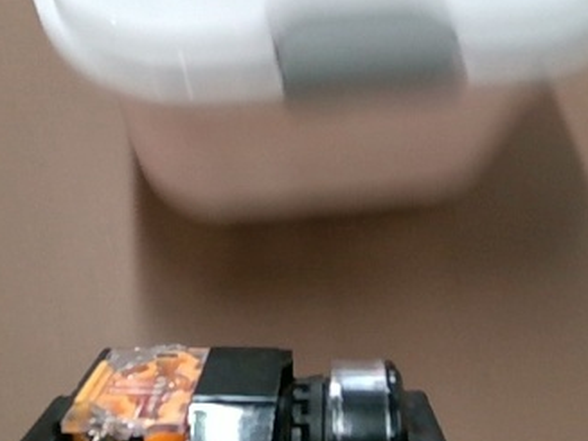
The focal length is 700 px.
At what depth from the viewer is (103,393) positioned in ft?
0.483

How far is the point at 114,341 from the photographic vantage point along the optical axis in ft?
1.130

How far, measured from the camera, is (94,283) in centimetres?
35.9

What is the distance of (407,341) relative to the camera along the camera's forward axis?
35.1cm

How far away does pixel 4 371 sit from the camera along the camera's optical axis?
335mm

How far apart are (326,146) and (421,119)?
4.2 centimetres

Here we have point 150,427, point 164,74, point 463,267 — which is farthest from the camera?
point 463,267

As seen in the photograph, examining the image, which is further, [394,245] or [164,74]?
[394,245]

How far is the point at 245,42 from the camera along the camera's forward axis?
23.9cm

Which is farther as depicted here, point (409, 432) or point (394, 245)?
point (394, 245)

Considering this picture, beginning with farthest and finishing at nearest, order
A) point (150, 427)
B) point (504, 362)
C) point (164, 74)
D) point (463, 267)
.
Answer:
1. point (463, 267)
2. point (504, 362)
3. point (164, 74)
4. point (150, 427)

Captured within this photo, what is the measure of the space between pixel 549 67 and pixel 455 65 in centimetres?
4.1

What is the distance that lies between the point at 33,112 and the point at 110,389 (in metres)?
0.304

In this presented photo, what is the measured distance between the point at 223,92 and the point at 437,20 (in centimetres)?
8.1

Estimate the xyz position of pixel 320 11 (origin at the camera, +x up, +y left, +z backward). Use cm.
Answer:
(7.5, -1.0, -24.5)

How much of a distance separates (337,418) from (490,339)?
0.232 m

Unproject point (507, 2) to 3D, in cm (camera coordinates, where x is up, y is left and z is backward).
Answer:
(8.1, -7.9, -25.3)

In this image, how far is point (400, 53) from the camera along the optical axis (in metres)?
0.238

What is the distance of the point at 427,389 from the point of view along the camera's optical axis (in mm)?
340

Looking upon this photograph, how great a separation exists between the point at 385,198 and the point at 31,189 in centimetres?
19.5

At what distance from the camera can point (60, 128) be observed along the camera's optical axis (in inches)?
15.96

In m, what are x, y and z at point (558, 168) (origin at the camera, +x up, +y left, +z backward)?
(0.031, -0.154, -0.406)
